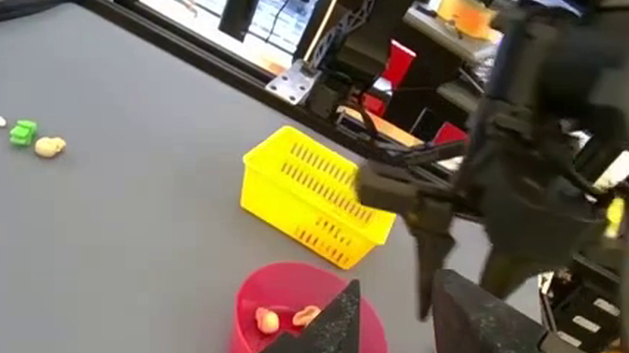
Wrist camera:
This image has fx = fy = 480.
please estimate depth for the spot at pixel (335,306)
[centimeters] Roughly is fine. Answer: Approx. 8 cm.
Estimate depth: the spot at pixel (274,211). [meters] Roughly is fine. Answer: Approx. 0.46 m.
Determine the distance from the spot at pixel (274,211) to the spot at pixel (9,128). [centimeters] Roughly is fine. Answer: Approx. 24 cm.
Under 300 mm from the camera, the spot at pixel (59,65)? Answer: No.
